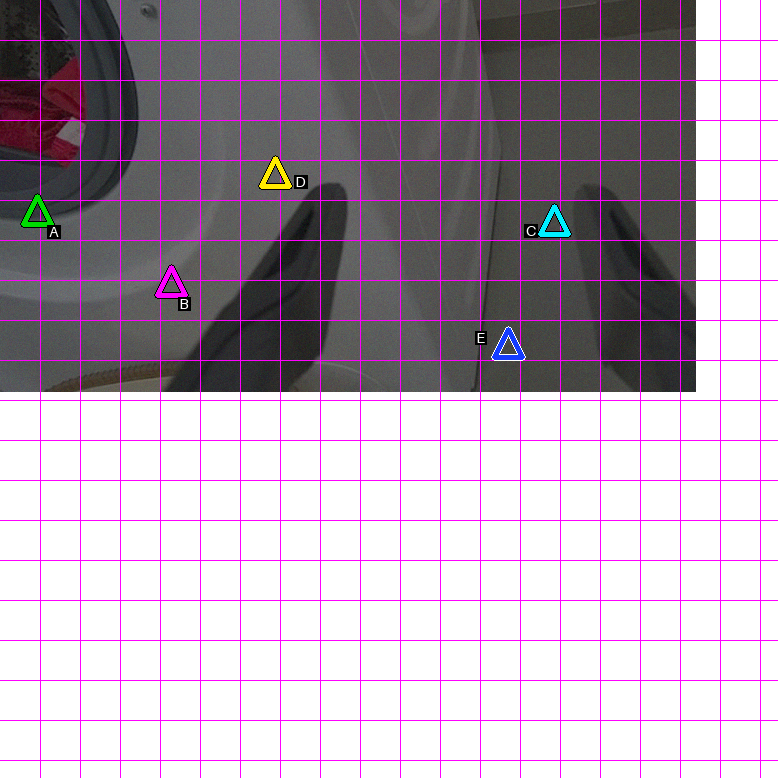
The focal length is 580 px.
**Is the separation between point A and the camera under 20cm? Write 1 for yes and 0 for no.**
0

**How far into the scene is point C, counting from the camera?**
about 69.7cm

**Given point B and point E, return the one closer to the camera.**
point B

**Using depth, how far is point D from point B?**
about 16.3cm

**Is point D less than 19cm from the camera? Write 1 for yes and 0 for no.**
0

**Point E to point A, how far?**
about 43.9cm

